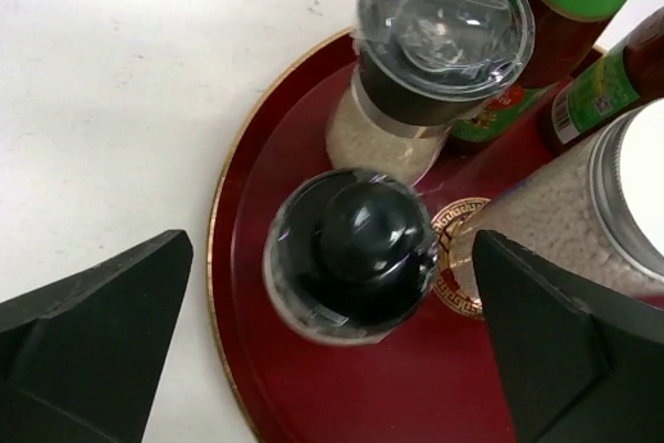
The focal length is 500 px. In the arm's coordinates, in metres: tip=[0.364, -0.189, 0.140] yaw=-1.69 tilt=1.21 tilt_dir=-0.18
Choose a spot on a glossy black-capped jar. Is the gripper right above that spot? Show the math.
Glossy black-capped jar: at (350, 251)
Spot straight below the gripper: (329, 242)
Gap right in the image ≈ 0.004 m
Gap up in the image ≈ -0.006 m
Image right, in the arm's axes = (cos(yaw), sin(yaw)) = (cos(-1.69), sin(-1.69)) = (-0.119, -0.993)
Image up, in the arm's axes = (-sin(yaw), cos(yaw)) = (0.993, -0.119)
Move = gap right * image right + gap up * image up = 0.004 * (-0.119, -0.993) + (-0.006) * (0.993, -0.119) = (-0.006, -0.003) m
New position = tip + move = (0.364, -0.189) + (-0.006, -0.003) = (0.358, -0.192) m
Distance to move = sqrt((-0.006)^2 + (-0.003)^2) = 0.007 m
Lined up (within 0.02 m)? 0.007 < 0.02, so yes
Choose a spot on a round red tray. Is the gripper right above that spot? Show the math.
Round red tray: at (408, 410)
Spot straight below the gripper: (329, 242)
Gap right in the image ≈ 0.059 m
Gap up in the image ≈ -0.060 m
Image right, in the arm's axes = (cos(yaw), sin(yaw)) = (cos(-1.69), sin(-1.69)) = (-0.119, -0.993)
Image up, in the arm's axes = (-sin(yaw), cos(yaw)) = (0.993, -0.119)
Move = gap right * image right + gap up * image up = 0.059 * (-0.119, -0.993) + (-0.060) * (0.993, -0.119) = (-0.067, -0.051) m
New position = tip + move = (0.364, -0.189) + (-0.067, -0.051) = (0.297, -0.240) m
Distance to move = sqrt((-0.067)^2 + (-0.051)^2) = 0.084 m
Lined up (within 0.02 m)? 0.084 >= 0.02, so no
